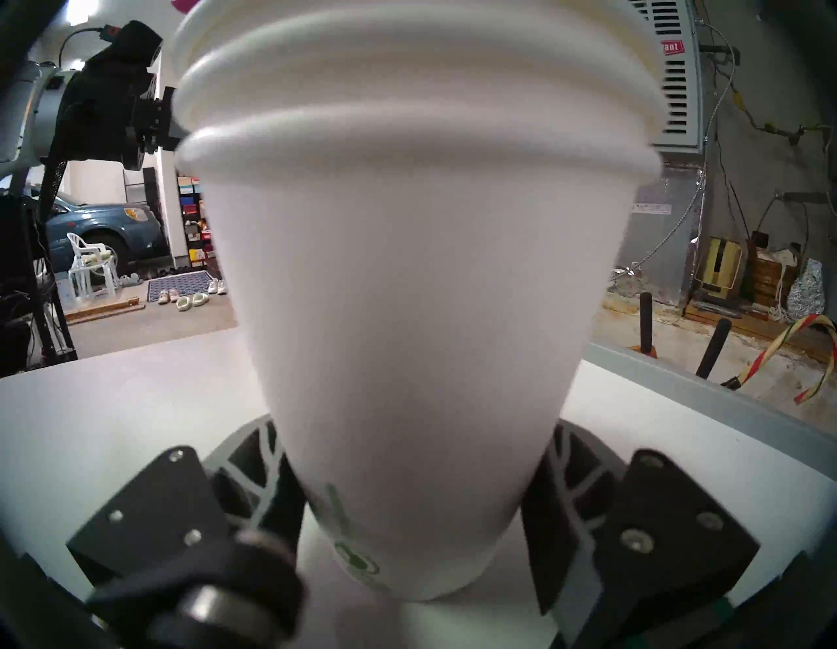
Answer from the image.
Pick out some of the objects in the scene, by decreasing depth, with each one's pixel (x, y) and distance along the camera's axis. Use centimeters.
1. dark door mat: [191, 283], 347.9 cm
2. yellow box: [722, 267], 83.6 cm

